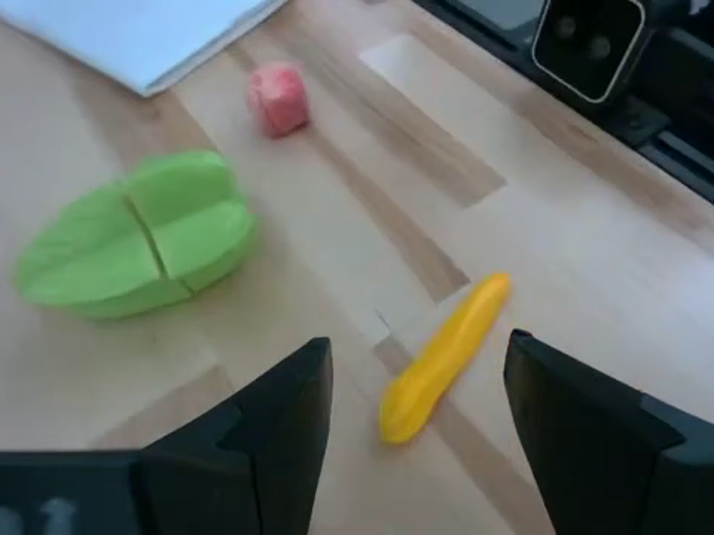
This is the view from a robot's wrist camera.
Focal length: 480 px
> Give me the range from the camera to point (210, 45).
253 millimetres
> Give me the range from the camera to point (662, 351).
151 millimetres
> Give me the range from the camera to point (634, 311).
160 millimetres
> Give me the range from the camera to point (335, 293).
172 millimetres
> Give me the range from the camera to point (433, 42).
251 millimetres
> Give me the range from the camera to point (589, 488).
71 millimetres
